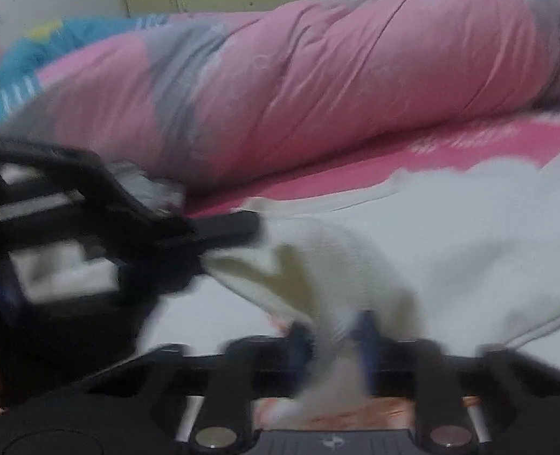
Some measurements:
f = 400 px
Tell me how far it is between point (154, 270) and the white garment located at (499, 243). (Unit: centimeters) Answer in JSON. Answer: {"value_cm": 24.3}
What depth would a depth sensor at the camera report for the white garment located at (499, 243)? (Unit: centimeters) Answer in JSON. Answer: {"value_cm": 27.1}
From the camera, how far is point (154, 270)? (Unit: centimeters) Answer in JSON. Answer: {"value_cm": 16.1}
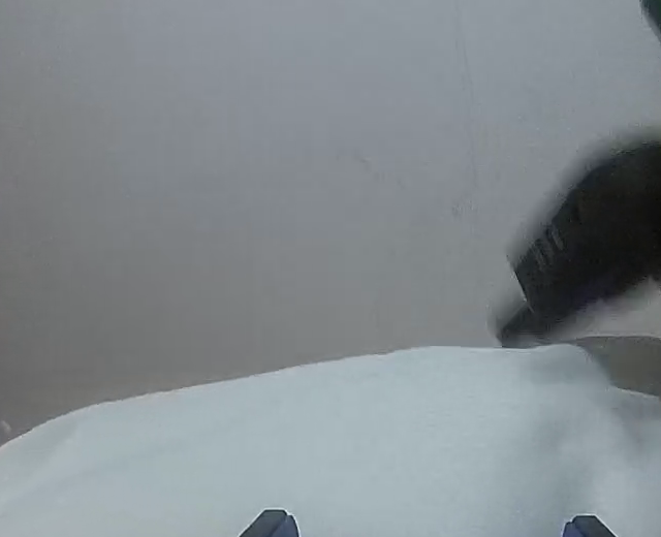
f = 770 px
Tell me how far it is between point (95, 153) and point (569, 163). (Unit: centimeters) Answer in JSON. Answer: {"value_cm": 91.5}
What depth would a depth sensor at the camera report for point (190, 276)? (Unit: centimeters) Answer in JSON. Answer: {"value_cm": 140.6}
From the camera, how far is point (281, 317)? (Unit: centimeters) Answer in JSON. Answer: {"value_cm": 132.1}
